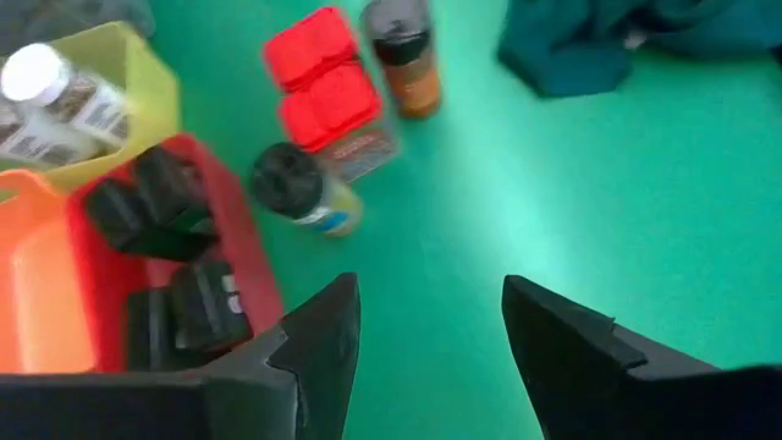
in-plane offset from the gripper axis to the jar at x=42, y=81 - 27.5 centimeters to the left; 5.2 centimeters up.
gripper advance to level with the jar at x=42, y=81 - 21.4 centimeters.
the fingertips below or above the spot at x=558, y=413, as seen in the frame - Above.
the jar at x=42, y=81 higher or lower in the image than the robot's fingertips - Higher.
